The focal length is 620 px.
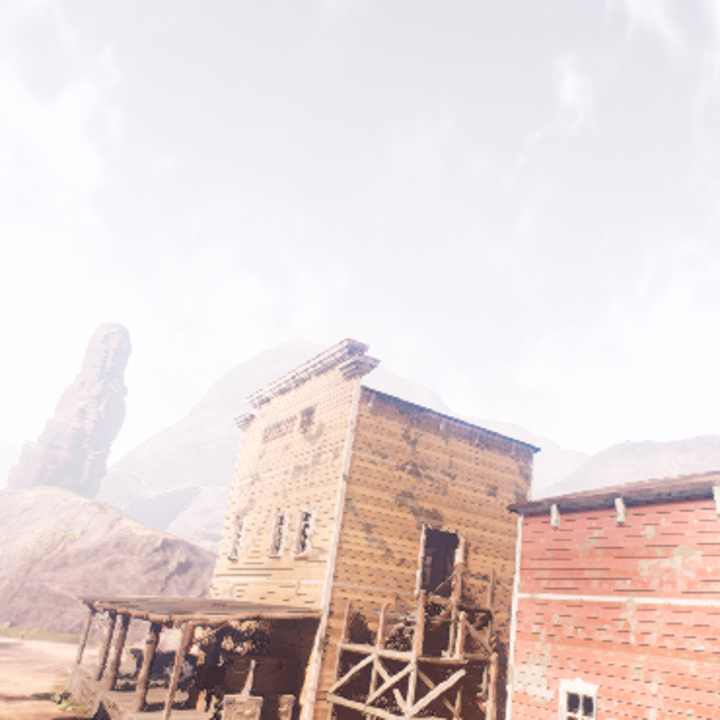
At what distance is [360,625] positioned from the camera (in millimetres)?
17752

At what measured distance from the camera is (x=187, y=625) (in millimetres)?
15316

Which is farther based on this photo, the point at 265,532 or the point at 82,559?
the point at 82,559

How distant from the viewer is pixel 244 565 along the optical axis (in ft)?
77.0

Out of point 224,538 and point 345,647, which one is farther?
point 224,538

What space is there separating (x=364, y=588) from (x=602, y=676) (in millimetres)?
8388

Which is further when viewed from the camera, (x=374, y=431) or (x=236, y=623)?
(x=236, y=623)

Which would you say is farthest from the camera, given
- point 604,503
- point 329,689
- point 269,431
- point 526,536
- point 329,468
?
point 269,431

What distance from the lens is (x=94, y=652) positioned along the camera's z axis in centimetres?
4111

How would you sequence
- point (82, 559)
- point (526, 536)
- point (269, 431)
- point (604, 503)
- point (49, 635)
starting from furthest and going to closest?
point (82, 559)
point (49, 635)
point (269, 431)
point (526, 536)
point (604, 503)

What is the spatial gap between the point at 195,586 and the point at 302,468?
43099 millimetres

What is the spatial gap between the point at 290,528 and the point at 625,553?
12.1 meters

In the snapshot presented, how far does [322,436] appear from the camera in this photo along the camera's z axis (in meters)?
21.1

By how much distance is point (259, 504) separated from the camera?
24.0 metres

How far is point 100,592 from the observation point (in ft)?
178

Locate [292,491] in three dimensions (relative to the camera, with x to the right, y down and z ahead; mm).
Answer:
(-2276, 4734, 21770)

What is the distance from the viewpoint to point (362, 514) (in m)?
18.9

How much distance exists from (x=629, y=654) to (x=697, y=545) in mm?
2493

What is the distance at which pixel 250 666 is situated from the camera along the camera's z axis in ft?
52.9

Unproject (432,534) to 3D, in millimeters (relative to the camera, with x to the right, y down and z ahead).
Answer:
(3323, 7905, 26906)

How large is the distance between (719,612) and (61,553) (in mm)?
61849

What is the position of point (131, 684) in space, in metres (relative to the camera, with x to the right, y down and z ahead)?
(-8.14, 11.74, 21.99)

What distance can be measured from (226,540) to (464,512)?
1069 cm
